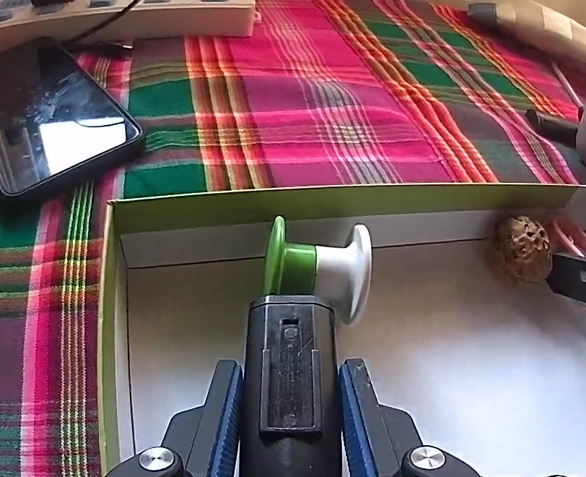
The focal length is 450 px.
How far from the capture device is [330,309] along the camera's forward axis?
0.127 m

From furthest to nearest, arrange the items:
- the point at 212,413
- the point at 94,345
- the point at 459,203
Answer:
the point at 459,203, the point at 94,345, the point at 212,413

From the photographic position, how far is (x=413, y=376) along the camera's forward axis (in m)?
0.146

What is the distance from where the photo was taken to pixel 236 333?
14.7cm

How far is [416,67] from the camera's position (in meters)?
0.313

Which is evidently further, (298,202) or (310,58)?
(310,58)

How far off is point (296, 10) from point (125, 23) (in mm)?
154

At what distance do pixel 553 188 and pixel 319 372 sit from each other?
14.4 cm

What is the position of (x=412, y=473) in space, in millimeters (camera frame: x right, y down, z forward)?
(22, 43, 72)

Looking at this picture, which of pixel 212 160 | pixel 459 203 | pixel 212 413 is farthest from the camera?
pixel 212 160

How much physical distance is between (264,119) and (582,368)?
7.78 inches

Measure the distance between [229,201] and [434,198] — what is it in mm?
78

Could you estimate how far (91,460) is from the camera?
0.112 m

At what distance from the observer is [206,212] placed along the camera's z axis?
14.6 centimetres

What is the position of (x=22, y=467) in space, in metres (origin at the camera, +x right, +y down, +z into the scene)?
(-0.084, 0.070, 0.105)

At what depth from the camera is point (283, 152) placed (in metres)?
0.214

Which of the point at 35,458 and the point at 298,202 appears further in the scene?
the point at 298,202

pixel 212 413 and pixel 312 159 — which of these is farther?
pixel 312 159

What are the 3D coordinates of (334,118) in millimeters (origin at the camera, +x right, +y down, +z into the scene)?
(23, -67, 240)

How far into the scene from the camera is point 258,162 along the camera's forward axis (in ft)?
0.678

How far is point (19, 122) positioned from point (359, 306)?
0.628 ft

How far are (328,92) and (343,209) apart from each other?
0.117 metres

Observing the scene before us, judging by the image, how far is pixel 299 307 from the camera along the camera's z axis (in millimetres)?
125
